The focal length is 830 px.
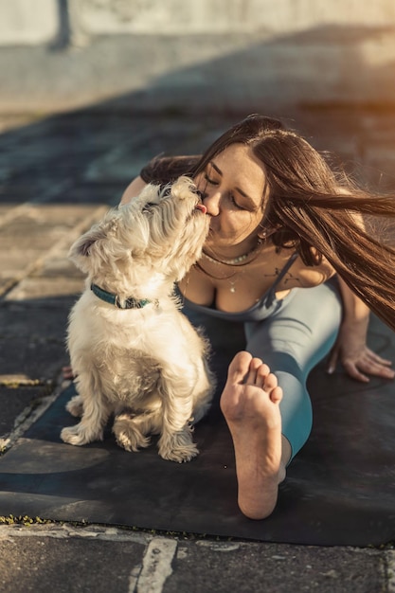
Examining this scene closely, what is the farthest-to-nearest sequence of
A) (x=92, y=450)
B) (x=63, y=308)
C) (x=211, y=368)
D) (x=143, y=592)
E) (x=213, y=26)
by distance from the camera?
(x=213, y=26) > (x=63, y=308) > (x=211, y=368) > (x=92, y=450) > (x=143, y=592)

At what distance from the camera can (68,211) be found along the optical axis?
24.7 ft

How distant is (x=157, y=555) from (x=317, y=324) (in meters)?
1.66

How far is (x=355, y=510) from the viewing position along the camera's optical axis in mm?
2852

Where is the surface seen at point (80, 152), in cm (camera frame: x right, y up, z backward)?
(-155, 191, -1093)

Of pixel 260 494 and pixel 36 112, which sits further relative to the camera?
pixel 36 112

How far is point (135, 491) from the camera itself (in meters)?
3.04

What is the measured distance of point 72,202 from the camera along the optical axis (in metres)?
7.92

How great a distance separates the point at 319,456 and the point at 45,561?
121cm

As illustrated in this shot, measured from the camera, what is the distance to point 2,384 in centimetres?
404

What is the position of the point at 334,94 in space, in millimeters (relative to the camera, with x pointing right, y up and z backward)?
(2284, 3363, -13766)

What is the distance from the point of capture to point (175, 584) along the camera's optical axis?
2.47 metres

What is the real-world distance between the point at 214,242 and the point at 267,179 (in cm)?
36

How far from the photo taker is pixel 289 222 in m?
3.49

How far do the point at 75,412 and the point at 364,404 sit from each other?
1301 millimetres

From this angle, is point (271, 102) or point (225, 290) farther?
point (271, 102)

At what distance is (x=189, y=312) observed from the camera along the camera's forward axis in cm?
442

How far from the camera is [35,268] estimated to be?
19.4 ft

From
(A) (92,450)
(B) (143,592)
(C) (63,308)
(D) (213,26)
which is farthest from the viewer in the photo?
(D) (213,26)

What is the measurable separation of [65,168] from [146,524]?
7538 mm

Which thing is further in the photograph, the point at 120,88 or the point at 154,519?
the point at 120,88

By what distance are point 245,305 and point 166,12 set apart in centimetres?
1080

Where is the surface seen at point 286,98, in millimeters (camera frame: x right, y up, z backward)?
(1493, 3311, -13875)
